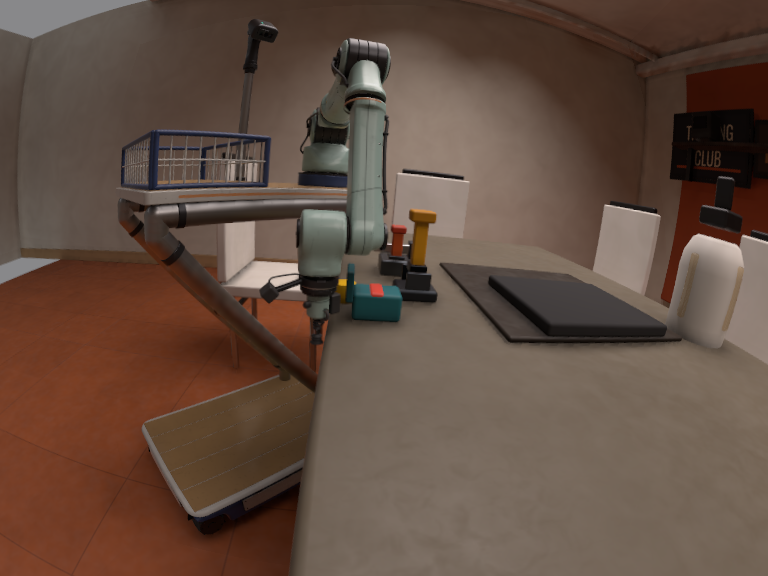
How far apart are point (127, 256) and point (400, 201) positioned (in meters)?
3.294

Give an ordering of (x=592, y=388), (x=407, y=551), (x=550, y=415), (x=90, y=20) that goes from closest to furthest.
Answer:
(x=407, y=551) → (x=550, y=415) → (x=592, y=388) → (x=90, y=20)

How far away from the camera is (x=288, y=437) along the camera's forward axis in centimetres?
115.1

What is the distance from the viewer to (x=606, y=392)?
46.8 cm

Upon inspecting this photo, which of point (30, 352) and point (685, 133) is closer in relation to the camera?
point (30, 352)

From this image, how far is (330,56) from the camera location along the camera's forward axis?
3.073 meters

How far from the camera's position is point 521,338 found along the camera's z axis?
62.8cm

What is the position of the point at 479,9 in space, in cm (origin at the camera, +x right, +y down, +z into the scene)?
(102.9, -300.1, 298.1)

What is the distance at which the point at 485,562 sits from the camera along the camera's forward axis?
0.216m

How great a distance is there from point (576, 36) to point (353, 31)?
2.599 meters

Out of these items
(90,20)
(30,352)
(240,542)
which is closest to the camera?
(240,542)

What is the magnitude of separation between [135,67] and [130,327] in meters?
3.071

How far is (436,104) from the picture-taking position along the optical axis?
3298 millimetres

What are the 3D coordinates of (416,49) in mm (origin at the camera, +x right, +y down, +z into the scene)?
(331, -2426, 3106)

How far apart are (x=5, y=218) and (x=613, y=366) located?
6.105 metres

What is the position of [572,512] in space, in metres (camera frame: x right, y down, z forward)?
(0.176, 0.209, 0.259)

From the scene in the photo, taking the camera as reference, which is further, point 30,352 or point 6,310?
point 6,310

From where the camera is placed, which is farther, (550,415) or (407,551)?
(550,415)

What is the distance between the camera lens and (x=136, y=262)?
3.501 m

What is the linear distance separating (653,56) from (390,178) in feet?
11.877

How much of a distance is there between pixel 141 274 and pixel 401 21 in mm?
3739

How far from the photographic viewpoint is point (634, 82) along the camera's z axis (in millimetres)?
3267

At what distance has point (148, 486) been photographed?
0.931m
